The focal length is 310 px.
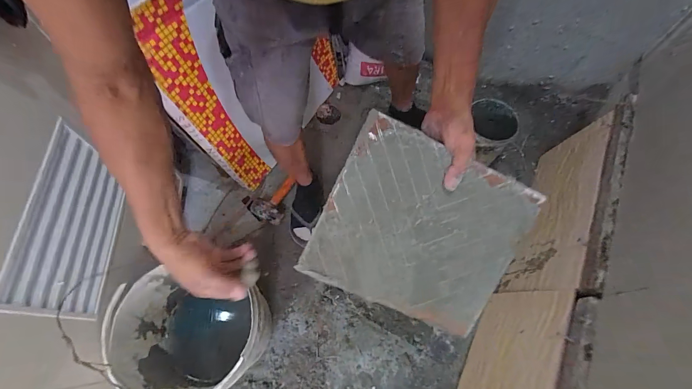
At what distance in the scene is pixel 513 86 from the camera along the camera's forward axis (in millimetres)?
1447

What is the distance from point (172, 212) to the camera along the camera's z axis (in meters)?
0.434

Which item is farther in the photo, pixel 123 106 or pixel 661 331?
pixel 661 331

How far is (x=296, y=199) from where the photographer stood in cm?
111.0

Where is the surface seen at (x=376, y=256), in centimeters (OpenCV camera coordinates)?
(4.5, 9.3, 46.9)

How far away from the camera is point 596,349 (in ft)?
2.008

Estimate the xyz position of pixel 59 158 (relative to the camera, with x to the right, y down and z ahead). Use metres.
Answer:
(-0.521, -0.066, 0.569)

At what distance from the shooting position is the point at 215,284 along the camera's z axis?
1.463 feet

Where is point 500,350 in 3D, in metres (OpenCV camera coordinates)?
(0.407, 0.413, 0.823)

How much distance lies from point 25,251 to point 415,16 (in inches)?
35.78

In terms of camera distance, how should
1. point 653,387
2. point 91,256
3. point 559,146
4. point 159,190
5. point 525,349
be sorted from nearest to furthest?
point 159,190, point 653,387, point 91,256, point 525,349, point 559,146

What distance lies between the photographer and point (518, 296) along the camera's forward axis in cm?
88.5

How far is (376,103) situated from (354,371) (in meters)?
1.036

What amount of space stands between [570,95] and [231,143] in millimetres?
1391

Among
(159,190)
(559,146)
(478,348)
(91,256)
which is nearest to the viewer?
(159,190)

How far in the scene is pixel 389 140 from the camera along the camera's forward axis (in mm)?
437

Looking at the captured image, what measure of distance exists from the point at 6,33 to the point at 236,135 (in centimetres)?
55.1

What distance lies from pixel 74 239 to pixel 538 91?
1678 millimetres

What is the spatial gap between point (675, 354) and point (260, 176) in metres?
1.091

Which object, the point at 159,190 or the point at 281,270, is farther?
the point at 281,270

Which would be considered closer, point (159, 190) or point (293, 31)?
point (159, 190)

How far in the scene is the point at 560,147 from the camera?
1.188 m

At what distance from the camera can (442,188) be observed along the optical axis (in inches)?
17.96
